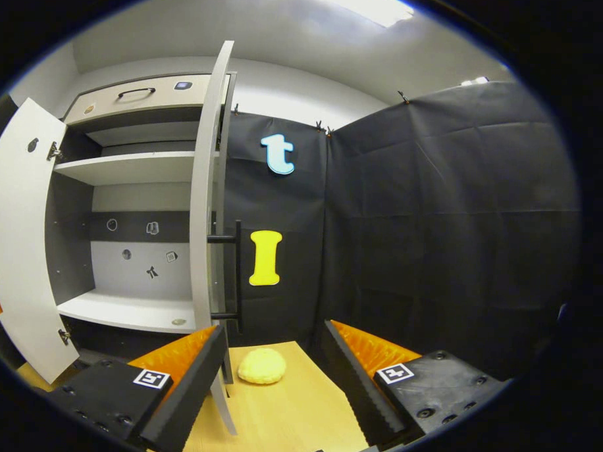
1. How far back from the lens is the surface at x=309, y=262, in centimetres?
Looks like 127.4 centimetres.
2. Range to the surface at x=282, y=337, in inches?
Somewhere near 45.7 inches.
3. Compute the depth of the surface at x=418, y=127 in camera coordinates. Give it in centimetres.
Its depth is about 80.9 centimetres.
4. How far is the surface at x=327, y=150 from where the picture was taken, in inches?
Its depth is about 56.5 inches.
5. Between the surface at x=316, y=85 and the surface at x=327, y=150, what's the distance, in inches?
Best guess: 34.9 inches.
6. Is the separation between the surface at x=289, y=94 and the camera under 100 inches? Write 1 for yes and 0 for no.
1
